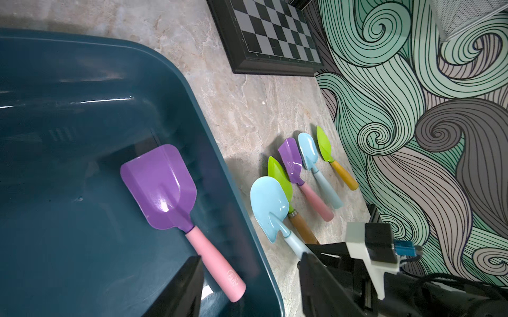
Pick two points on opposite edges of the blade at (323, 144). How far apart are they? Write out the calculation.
Actual size ≈ 10.3 cm
Edges: (318, 126), (329, 162)
Size in the image = √((329 - 318)² + (162 - 126)²) = 38 px
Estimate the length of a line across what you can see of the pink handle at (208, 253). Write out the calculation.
Actual size ≈ 10.0 cm
Edges: (190, 229), (241, 297)
Size in the image = √((241 - 190)² + (297 - 229)²) = 85 px
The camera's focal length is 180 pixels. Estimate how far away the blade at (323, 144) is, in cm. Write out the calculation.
Distance = focal length × actual size / size in the image = 180 × 10.3 / 38 = 48.8 cm
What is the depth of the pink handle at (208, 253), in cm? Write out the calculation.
Distance = focal length × actual size / size in the image = 180 × 10.0 / 85 = 21.2 cm
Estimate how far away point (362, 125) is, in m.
0.621
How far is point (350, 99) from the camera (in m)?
0.617
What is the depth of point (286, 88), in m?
0.464
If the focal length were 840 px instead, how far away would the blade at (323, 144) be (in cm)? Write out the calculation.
Distance = focal length × actual size / size in the image = 840 × 10.3 / 38 = 227.7 cm
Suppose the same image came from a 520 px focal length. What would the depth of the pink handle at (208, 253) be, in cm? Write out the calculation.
Distance = focal length × actual size / size in the image = 520 × 10.0 / 85 = 61.2 cm
